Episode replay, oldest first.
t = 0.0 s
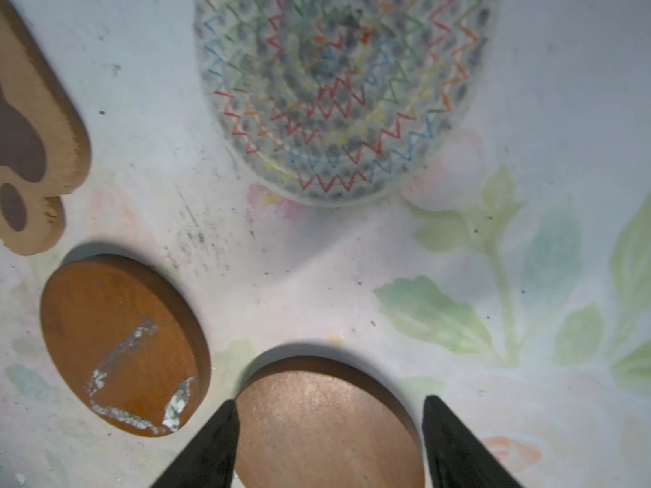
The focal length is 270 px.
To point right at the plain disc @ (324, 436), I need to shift 0.1 centimetres to the left and 5.3 centimetres down.
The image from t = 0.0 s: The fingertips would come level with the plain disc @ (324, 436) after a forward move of 2.3 centimetres.
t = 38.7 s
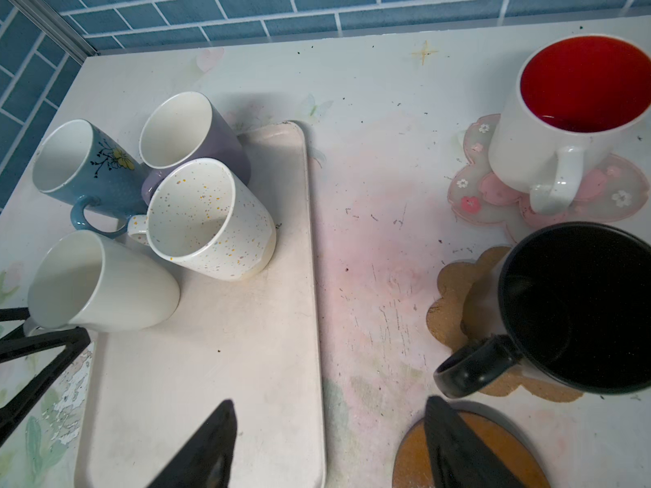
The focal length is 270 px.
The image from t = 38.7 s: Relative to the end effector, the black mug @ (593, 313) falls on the right.
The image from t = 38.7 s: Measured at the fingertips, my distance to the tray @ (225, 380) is 22.5 centimetres.
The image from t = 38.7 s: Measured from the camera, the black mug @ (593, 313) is 18.8 centimetres away.
